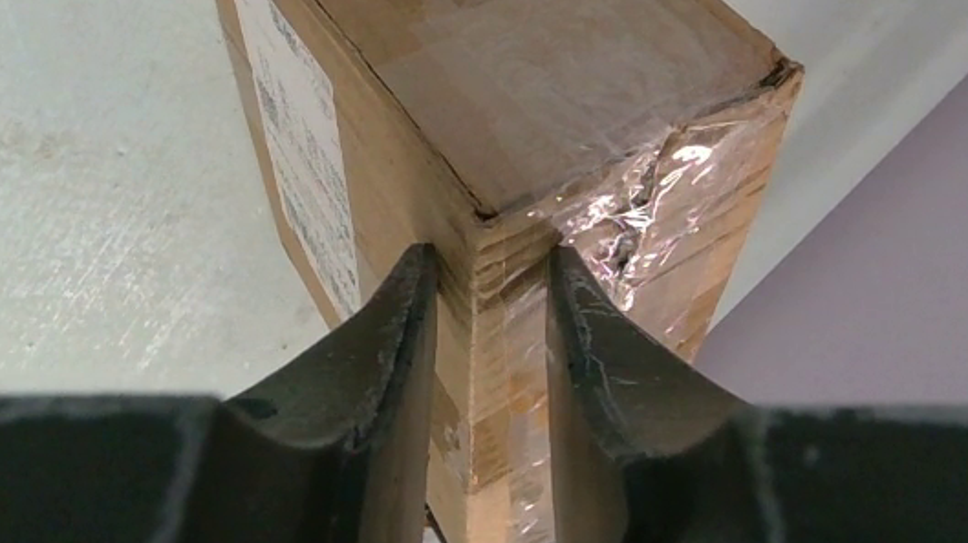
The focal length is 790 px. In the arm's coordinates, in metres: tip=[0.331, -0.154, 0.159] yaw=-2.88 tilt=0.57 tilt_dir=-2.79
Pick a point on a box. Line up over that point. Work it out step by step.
Box: at (516, 95)
Spot straight below the gripper: (490, 259)
Gap right in the picture ≈ 0.013 m
Gap up in the picture ≈ 0.025 m
Picture right, in the arm's axes = (cos(yaw), sin(yaw)) = (cos(-2.88), sin(-2.88)) = (-0.966, -0.259)
Picture up, in the arm's axes = (-sin(yaw), cos(yaw)) = (0.259, -0.966)
Move = gap right × picture right + gap up × picture up = 0.013 × (-0.966, -0.259) + 0.025 × (0.259, -0.966) = (-0.006, -0.028) m
Goal = tip + move = (0.331, -0.154) + (-0.006, -0.028) = (0.325, -0.182) m
Distance to move = √((-0.006)² + (-0.028)²) = 0.029 m
Lined up before moving (within 0.02 m)? 0.029 ≥ 0.02, so no
